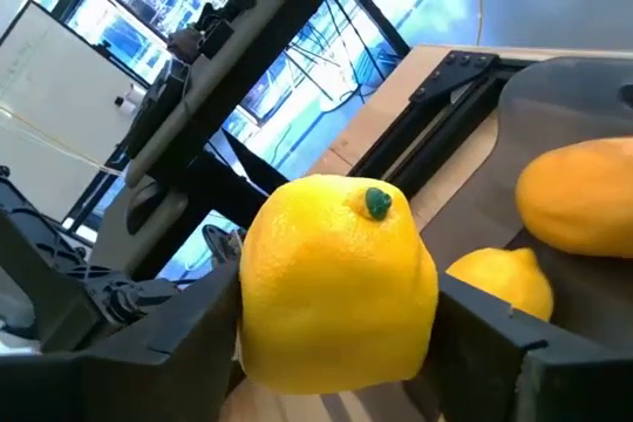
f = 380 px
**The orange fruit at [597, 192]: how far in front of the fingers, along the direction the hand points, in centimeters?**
6.0 cm

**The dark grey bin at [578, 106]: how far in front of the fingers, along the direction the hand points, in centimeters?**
10.9 cm

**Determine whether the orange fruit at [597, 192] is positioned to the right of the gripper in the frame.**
Yes

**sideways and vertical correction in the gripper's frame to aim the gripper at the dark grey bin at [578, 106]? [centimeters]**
Right by 13.8 cm, up by 3.9 cm

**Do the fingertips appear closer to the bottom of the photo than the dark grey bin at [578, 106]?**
Yes

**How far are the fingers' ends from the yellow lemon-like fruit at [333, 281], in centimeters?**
3.0 cm

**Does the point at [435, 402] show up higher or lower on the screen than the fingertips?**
Lower

